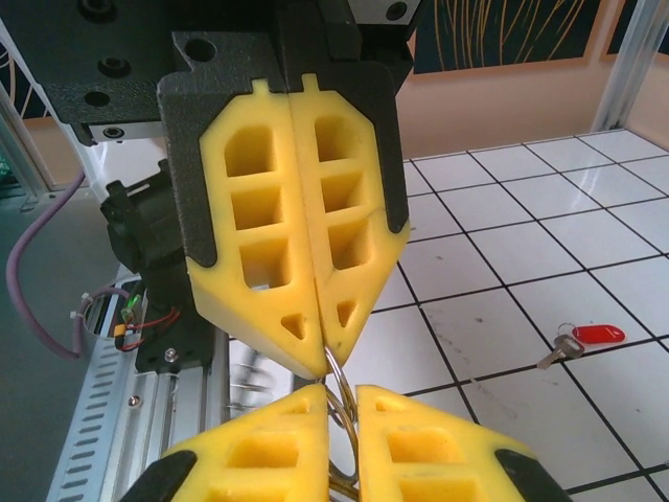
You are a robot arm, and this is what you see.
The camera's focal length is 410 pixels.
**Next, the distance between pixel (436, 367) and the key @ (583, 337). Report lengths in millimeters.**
About 146mm

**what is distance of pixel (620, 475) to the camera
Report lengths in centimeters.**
About 29.8cm

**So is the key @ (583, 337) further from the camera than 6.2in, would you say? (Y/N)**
Y

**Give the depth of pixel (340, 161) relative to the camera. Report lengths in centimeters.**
About 9.2cm

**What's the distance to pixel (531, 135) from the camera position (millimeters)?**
About 773mm

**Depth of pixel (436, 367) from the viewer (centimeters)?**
About 37.5cm

